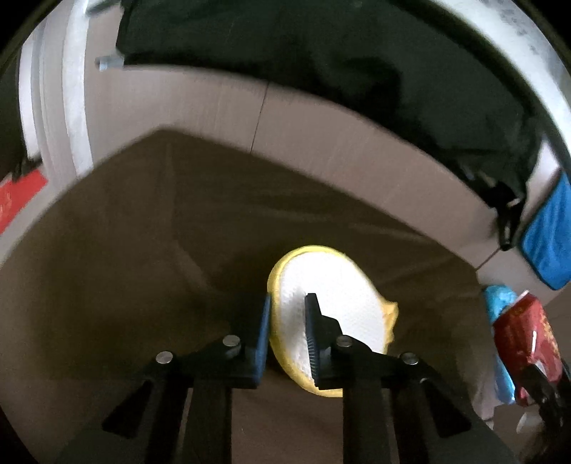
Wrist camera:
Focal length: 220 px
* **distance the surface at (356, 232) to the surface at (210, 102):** 24.9 cm
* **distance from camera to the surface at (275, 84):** 20.3 cm
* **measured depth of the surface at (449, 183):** 21.9 cm
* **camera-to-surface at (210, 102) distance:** 23.8 cm
